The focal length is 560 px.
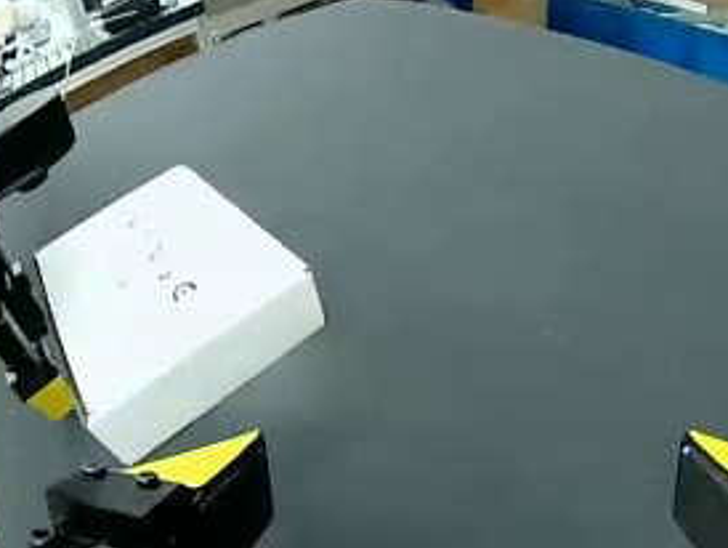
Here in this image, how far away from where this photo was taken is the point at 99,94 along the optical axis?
1361 mm

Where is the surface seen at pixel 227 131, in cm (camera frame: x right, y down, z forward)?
(-14.5, -14.3, 55.4)

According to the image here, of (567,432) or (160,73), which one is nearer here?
(567,432)

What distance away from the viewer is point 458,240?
1.124 feet

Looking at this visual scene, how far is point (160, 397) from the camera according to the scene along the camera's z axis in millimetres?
261

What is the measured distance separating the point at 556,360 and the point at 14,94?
58.55 inches

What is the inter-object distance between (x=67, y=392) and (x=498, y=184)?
306 mm

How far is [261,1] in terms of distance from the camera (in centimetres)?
188.5

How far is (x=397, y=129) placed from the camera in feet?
1.559

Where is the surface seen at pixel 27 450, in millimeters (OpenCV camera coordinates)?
(-209, 105, 284)

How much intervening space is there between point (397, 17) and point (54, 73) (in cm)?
100.8

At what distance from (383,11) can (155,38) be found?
0.848m

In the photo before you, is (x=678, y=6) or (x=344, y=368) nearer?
(x=344, y=368)

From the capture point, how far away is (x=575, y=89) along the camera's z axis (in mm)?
476

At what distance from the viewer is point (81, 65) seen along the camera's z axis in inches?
50.05

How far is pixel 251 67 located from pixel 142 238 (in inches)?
17.40

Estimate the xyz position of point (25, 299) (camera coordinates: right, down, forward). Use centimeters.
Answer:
(-17.7, 1.4, 25.2)

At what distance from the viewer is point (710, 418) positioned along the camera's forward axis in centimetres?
20.8

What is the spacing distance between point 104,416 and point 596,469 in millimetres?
225

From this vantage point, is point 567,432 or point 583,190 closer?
point 567,432

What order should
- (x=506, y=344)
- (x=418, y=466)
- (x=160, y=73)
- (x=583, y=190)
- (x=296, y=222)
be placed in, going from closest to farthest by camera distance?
(x=418, y=466) < (x=506, y=344) < (x=583, y=190) < (x=296, y=222) < (x=160, y=73)

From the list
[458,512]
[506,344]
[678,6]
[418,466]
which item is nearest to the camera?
[458,512]

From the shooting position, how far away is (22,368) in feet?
0.799
